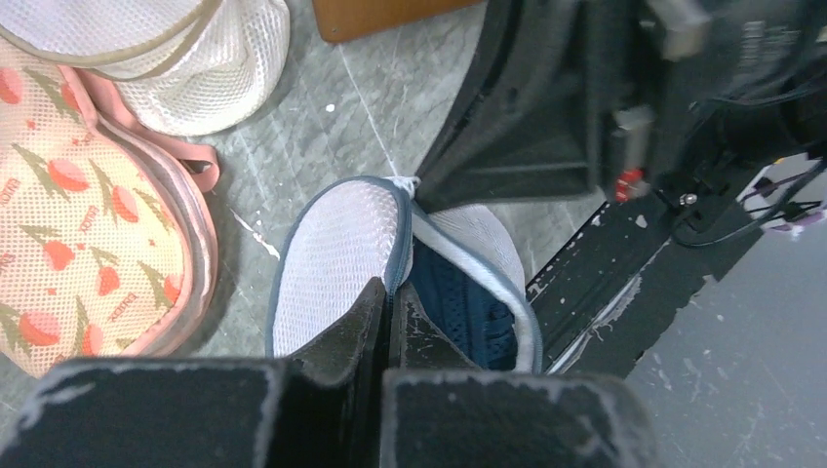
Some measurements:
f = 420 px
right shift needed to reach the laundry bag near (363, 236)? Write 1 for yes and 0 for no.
0

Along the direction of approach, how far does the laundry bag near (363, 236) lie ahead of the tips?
About 0.033 metres.

